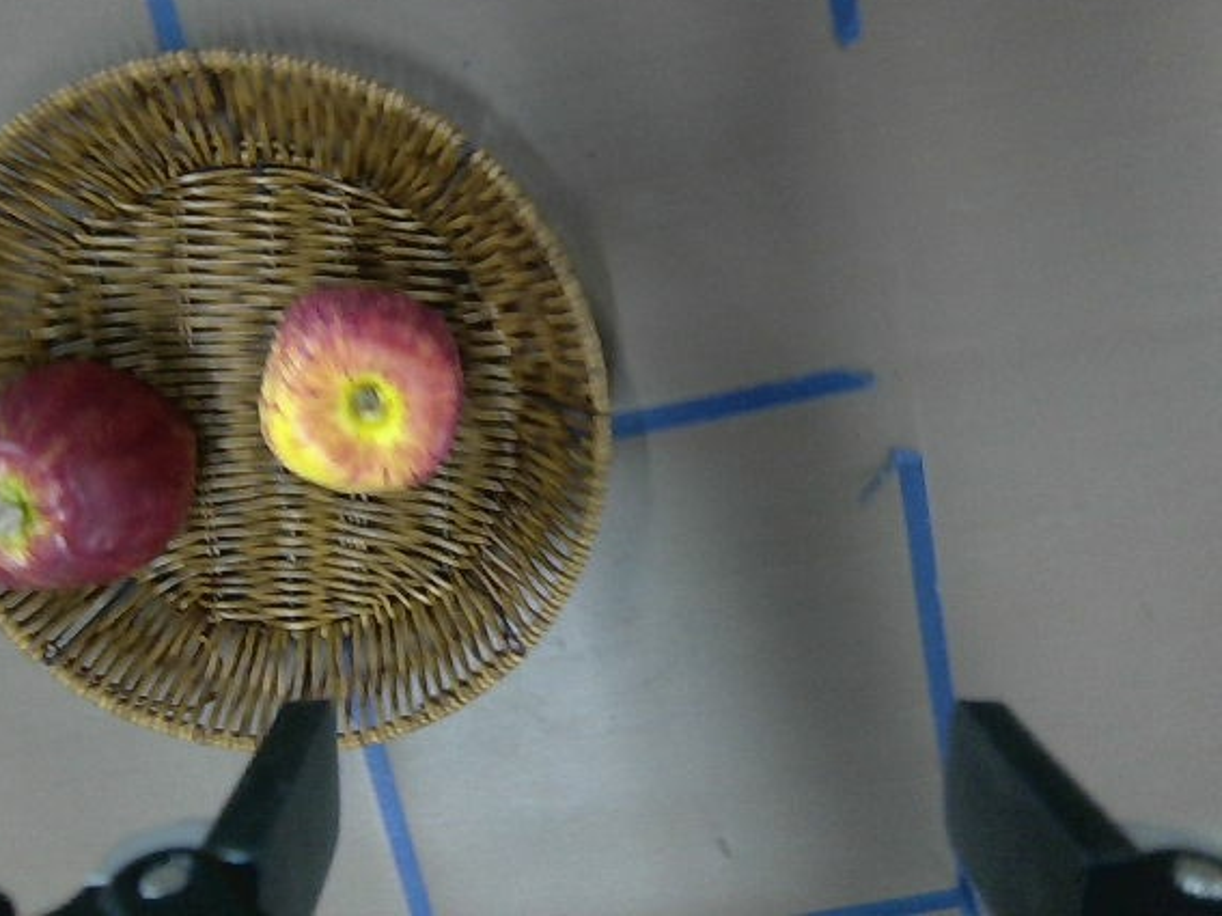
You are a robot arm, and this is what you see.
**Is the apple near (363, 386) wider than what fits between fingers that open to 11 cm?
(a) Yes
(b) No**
b

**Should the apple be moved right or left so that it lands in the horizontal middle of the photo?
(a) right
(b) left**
a

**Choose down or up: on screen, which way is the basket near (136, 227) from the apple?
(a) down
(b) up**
b

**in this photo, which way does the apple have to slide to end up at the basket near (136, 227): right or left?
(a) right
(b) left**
b

